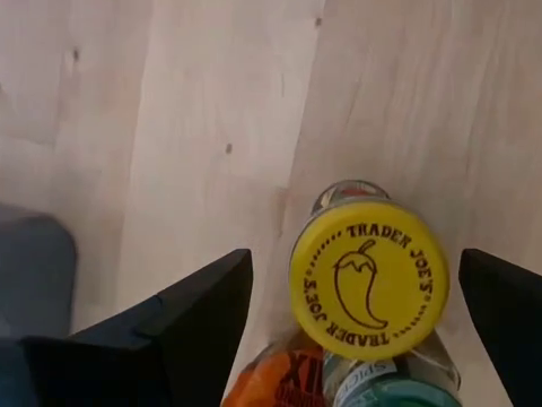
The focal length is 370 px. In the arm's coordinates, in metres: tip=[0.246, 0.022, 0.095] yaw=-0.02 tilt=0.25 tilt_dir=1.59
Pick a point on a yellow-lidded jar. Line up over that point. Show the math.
Yellow-lidded jar: at (369, 278)
Spot straight below the gripper: (355, 271)
Offset right in the image ≈ 0.004 m
Offset up in the image ≈ -0.001 m
Image right, in the arm's axes = (cos(yaw), sin(yaw)) = (cos(-0.02), sin(-0.02)) = (1.000, -0.020)
Image up, in the arm's axes = (-sin(yaw), cos(yaw)) = (0.020, 1.000)
Move = offset right × image right + offset up × image up = 0.004 × (1.000, -0.020) + (-0.001) × (0.020, 1.000) = (0.004, -0.001) m
Target = tip + move = (0.246, 0.022) + (0.004, -0.001) = (0.250, 0.021) m
Length of the move = √(0.004² + (-0.001)²) = 0.004 m
Lined up before moving (within 0.02 m)? 0.004 < 0.02, so yes
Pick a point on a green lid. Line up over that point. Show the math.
Green lid: at (398, 391)
Spot straight below the gripper: (355, 271)
Offset right in the image ≈ 0.013 m
Offset up in the image ≈ -0.037 m
Image right, in the arm's axes = (cos(yaw), sin(yaw)) = (cos(-0.02), sin(-0.02)) = (1.000, -0.020)
Image up, in the arm's axes = (-sin(yaw), cos(yaw)) = (0.020, 1.000)
Move = offset right × image right + offset up × image up = 0.013 × (1.000, -0.020) + (-0.037) × (0.020, 1.000) = (0.012, -0.037) m
Target = tip + move = (0.246, 0.022) + (0.012, -0.037) = (0.258, -0.015) m
Length of the move = √(0.012² + (-0.037)²) = 0.039 m
Lined up before moving (within 0.02 m)? 0.039 ≥ 0.02, so no
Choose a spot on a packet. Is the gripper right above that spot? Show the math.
Packet: at (279, 386)
Spot straight below the gripper: (355, 271)
Offset right in the image ≈ -0.030 m
Offset up in the image ≈ -0.066 m
Image right, in the arm's axes = (cos(yaw), sin(yaw)) = (cos(-0.02), sin(-0.02)) = (1.000, -0.020)
Image up, in the arm's axes = (-sin(yaw), cos(yaw)) = (0.020, 1.000)
Move = offset right × image right + offset up × image up = -0.030 × (1.000, -0.020) + (-0.066) × (0.020, 1.000) = (-0.031, -0.065) m
Target = tip + move = (0.246, 0.022) + (-0.031, -0.065) = (0.215, -0.043) m
Length of the move = √((-0.031)² + (-0.065)²) = 0.072 m
Lined up (within 0.02 m)? 0.072 ≥ 0.02, so no
